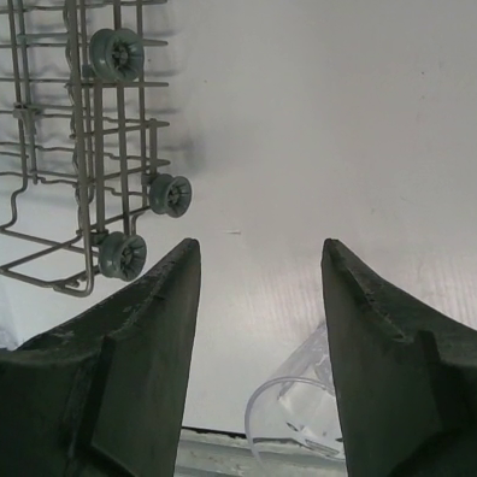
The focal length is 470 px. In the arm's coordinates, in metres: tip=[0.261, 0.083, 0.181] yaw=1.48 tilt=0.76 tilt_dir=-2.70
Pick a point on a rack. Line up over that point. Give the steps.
Rack: pixel (21, 127)
Going straight down, the gripper lands at: (379, 152)
Gap right in the image: about -0.321 m
Gap up in the image: about -0.001 m
Image right, in the arm's axes = (cos(yaw), sin(yaw)) = (cos(1.48), sin(1.48)) = (0.091, 0.996)
Image up, in the arm's axes = (-sin(yaw), cos(yaw)) = (-0.996, 0.091)
Move = gap right * image right + gap up * image up = -0.321 * (0.091, 0.996) + (-0.001) * (-0.996, 0.091) = (-0.028, -0.320) m
Goal = tip + move = (0.261, 0.083) + (-0.028, -0.320) = (0.233, -0.237) m
Distance to move = sqrt((-0.028)^2 + (-0.320)^2) = 0.321 m
Lined up already (within 0.02 m)? 0.321 >= 0.02, so no
